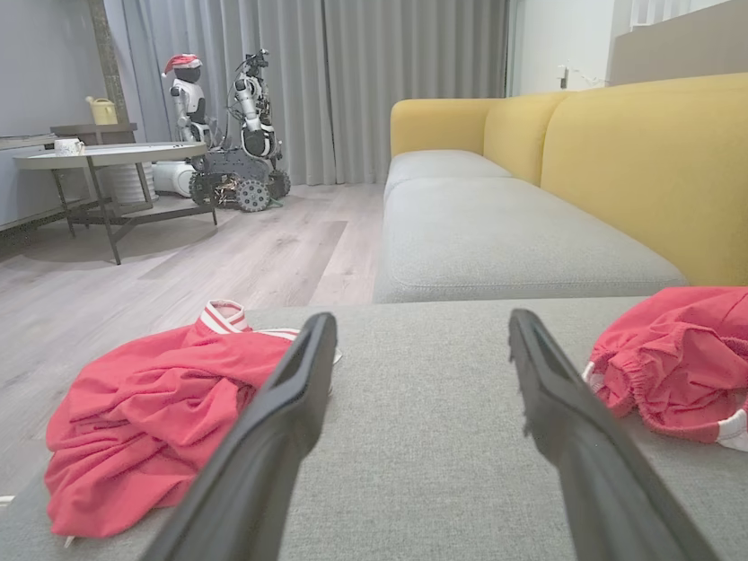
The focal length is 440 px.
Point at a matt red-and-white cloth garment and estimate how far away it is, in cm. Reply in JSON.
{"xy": [157, 398], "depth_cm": 29.6}
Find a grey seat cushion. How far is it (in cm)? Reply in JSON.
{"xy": [485, 239], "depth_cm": 85.7}
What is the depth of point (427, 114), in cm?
285.1
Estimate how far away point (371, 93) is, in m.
3.603
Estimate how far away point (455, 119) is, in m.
2.840
